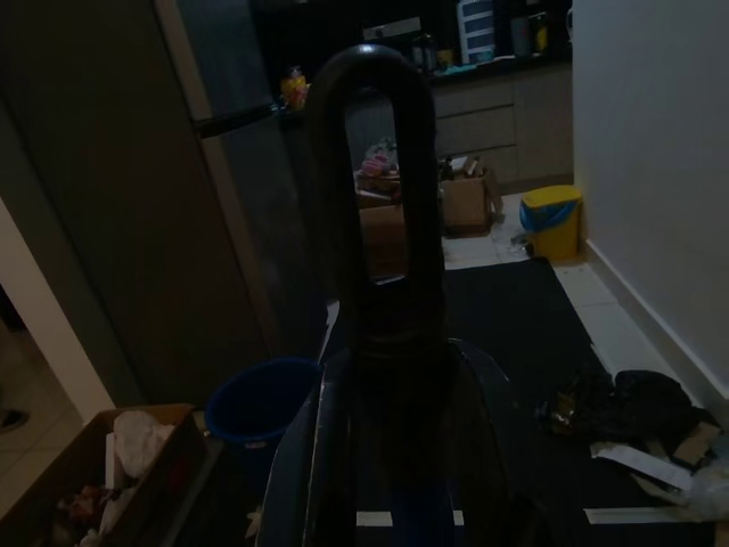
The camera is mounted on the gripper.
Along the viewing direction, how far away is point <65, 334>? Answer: Approximately 89.0 cm
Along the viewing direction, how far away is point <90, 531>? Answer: Approximately 68.4 cm
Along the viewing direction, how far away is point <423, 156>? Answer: Approximately 7.6 cm
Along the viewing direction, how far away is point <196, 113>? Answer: Approximately 75.6 cm
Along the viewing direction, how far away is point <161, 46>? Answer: Approximately 70.8 cm
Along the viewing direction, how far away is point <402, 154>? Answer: Approximately 7.7 cm
